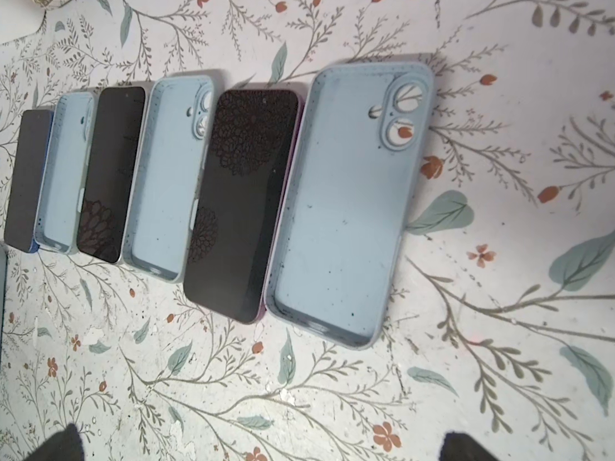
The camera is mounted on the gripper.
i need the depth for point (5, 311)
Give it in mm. About 391 mm
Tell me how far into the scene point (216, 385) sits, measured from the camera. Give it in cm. About 25.5 cm
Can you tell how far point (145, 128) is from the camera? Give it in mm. About 302 mm
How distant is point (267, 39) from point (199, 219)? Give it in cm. About 12.9 cm
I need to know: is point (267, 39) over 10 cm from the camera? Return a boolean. True
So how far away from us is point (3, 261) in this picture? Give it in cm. About 39.9 cm
